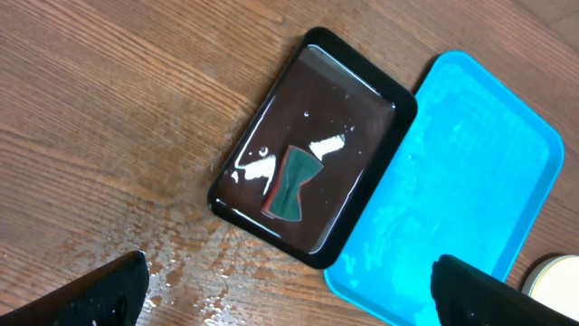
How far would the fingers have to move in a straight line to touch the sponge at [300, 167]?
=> 31.1 cm in a straight line.
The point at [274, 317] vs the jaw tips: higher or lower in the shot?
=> In the shot, the point at [274, 317] appears lower than the jaw tips.
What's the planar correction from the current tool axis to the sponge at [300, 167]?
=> Move 1.4 cm right and 11.0 cm down.
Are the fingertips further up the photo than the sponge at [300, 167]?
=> No.
